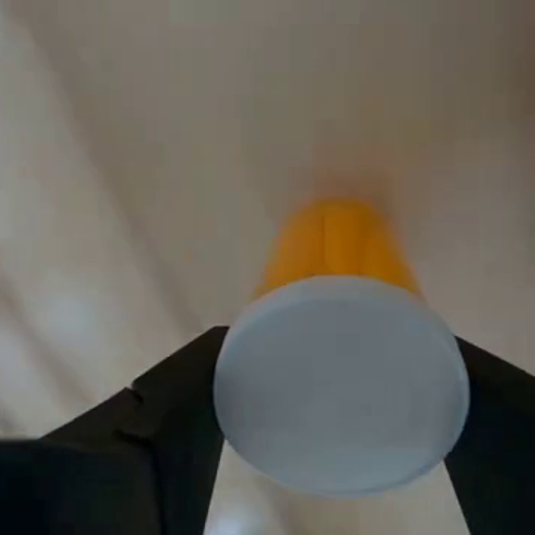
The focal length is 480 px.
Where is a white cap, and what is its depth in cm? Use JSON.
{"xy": [341, 385], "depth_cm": 7.8}
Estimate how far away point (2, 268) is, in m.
0.188
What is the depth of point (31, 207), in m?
0.168
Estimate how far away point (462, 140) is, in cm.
13.0
